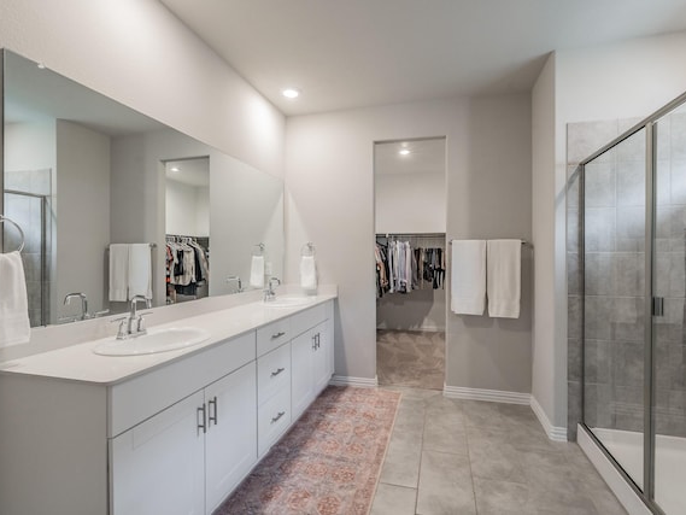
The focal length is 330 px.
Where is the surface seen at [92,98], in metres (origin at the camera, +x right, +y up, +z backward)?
(-1.12, 0.71, -1.51)

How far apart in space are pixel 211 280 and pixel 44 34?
1446mm

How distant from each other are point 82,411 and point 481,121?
124 inches

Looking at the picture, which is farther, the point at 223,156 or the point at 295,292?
the point at 295,292

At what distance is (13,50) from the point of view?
1.24m

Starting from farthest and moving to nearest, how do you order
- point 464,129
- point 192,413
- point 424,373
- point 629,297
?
point 424,373 > point 464,129 > point 629,297 > point 192,413

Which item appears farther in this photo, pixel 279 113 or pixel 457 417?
pixel 279 113

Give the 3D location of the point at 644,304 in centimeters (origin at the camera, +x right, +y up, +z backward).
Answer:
(155, -24, -161)

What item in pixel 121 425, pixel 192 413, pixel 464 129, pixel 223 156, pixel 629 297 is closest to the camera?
pixel 121 425

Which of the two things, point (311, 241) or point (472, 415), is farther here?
point (311, 241)

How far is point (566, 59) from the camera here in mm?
2136

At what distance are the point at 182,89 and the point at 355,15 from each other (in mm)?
1122

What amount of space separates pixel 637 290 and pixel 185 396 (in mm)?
2372

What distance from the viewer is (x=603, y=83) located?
208 centimetres

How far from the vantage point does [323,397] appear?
9.43ft

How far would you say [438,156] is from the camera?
4.44 meters

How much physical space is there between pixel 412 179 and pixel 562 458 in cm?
424

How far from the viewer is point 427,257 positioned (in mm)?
5000

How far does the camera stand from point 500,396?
2.74m

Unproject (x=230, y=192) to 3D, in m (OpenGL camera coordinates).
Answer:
(-0.84, 0.49, -2.51)

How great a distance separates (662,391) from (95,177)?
299 cm

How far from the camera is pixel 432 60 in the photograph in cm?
232

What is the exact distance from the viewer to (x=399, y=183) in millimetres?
5398
